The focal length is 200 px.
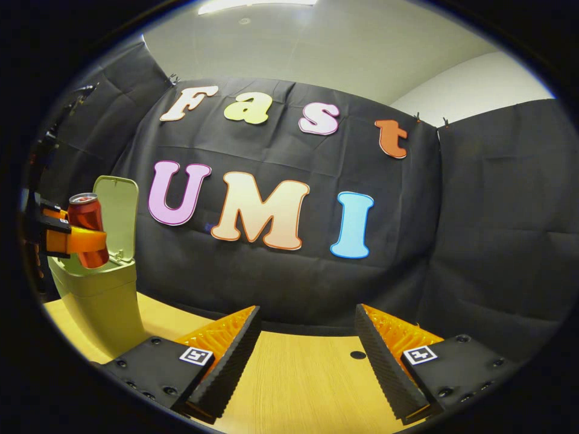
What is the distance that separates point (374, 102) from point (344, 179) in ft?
2.185

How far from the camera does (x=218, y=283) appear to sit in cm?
74.5

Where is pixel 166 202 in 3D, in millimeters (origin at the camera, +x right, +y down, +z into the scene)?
(-539, -84, 752)

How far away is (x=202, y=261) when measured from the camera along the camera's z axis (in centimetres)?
74.0

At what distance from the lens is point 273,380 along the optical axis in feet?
1.094

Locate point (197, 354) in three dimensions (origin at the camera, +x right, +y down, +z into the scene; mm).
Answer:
(-43, 67, 60)

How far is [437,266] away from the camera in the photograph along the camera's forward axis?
0.777 m

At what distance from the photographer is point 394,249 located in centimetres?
79.9

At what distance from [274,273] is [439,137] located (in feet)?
4.487

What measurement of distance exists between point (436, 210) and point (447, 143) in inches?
20.83

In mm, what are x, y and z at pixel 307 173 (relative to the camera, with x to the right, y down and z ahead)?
(73, -211, 818)

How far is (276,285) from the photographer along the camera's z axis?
0.753 metres

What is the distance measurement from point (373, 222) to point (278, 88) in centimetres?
95.4

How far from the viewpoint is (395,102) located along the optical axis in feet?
5.247

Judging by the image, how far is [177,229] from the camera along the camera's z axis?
29.24 inches

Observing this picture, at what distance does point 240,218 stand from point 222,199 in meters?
0.117

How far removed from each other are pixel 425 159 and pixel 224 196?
3.504ft

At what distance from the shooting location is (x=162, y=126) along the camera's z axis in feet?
2.569
